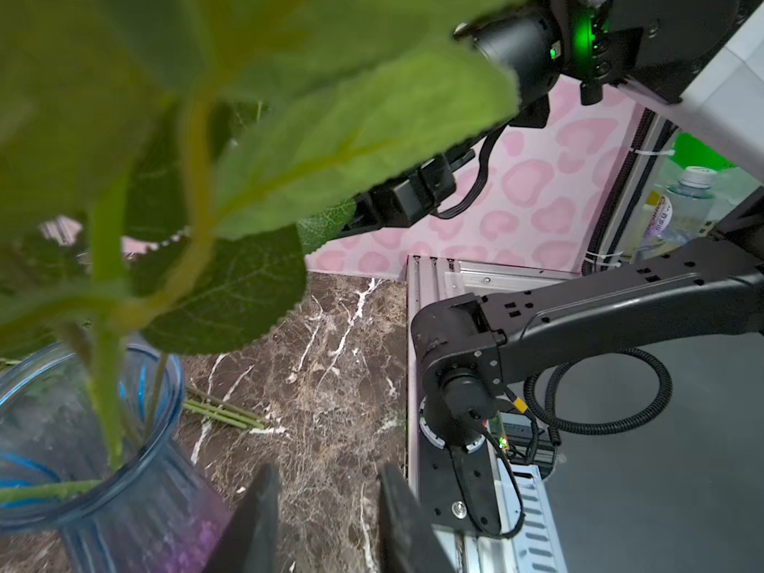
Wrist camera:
Up/down (gripper camera) from the tool axis to the vase:
down
